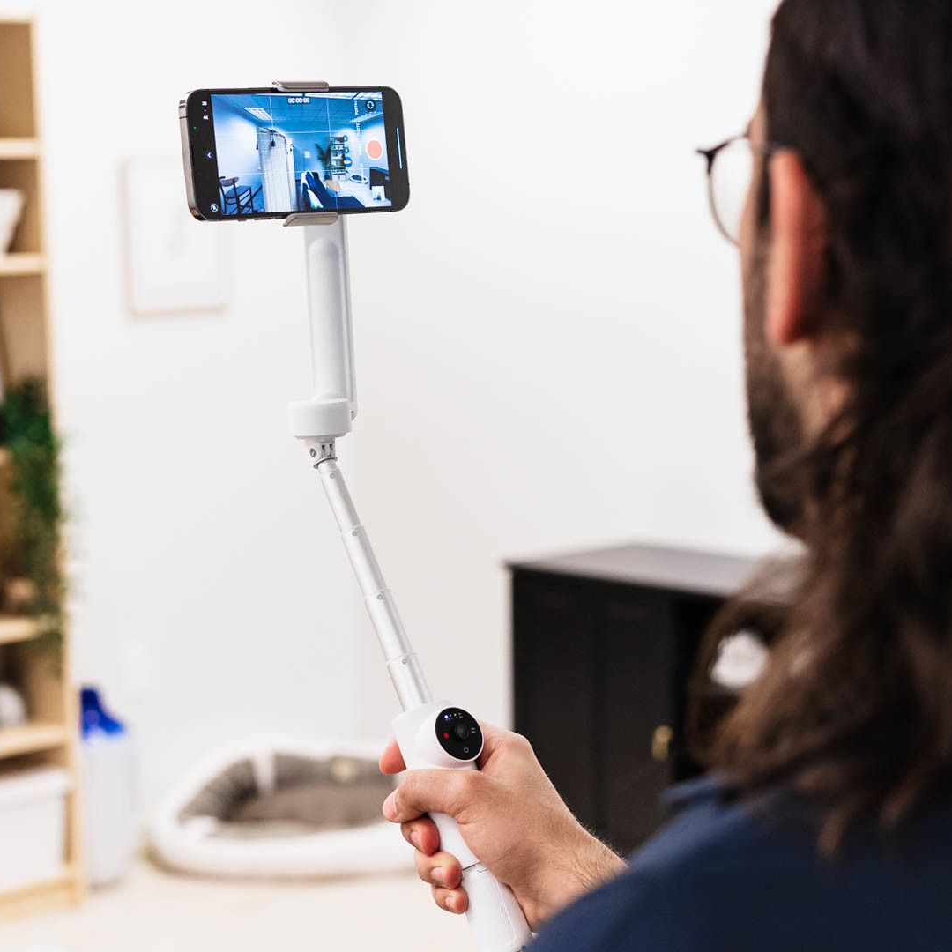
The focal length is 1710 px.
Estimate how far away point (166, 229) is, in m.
4.137
